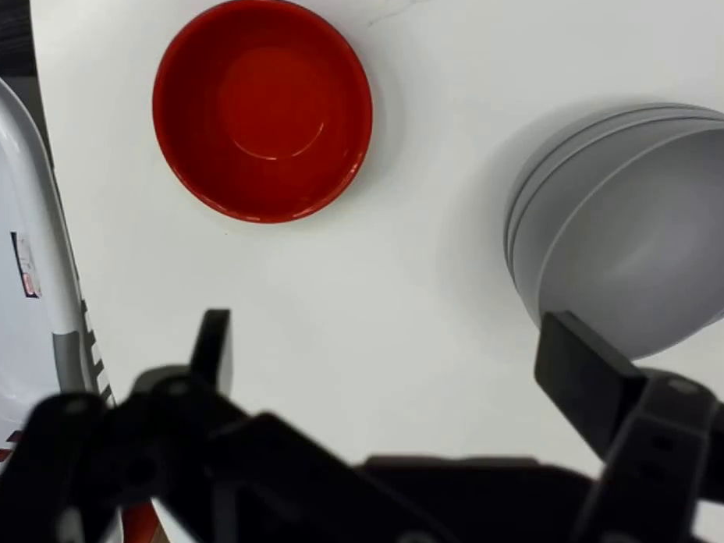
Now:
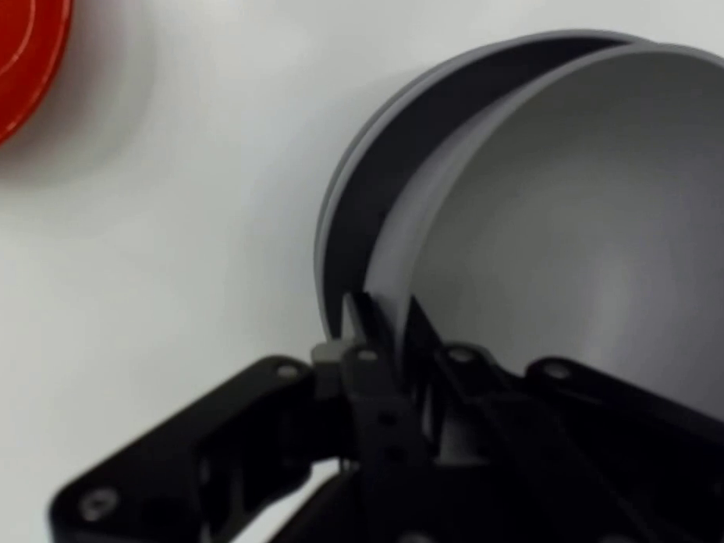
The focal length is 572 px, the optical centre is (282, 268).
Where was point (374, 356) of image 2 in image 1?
on the gripper
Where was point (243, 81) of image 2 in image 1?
[464, 92]
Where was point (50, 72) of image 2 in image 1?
[367, 139]
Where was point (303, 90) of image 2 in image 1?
[506, 84]
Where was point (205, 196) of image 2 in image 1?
[454, 170]
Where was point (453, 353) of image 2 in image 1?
on the gripper
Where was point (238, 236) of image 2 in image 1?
[482, 189]
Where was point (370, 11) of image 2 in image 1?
[542, 19]
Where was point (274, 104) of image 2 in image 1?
[488, 99]
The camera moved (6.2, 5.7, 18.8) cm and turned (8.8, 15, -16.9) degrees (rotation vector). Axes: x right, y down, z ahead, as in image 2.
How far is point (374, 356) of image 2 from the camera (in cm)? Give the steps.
Match in image 1: it moves with the camera, so can't triangulate
Depth ~ 12.7 cm
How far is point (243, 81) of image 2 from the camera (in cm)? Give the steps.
Match in image 1: (464, 92)
Lens distortion: small
Corrected for the turn = (464, 92) rotated by (-8.8, -15, 16.9) degrees = (334, 225)
Parallax in y = 225 - 81 = 144 px
Pixels from centre = 225 - 268 = -43 px
Depth = (focal length * move down - pixels from centre * move ahead) / parallax = (572 * 5.7 - (-43) * 18.8) / 144 = (3260.4 - (-808.4)) / 144 = 4068.8 / 144 = 28.3 cm
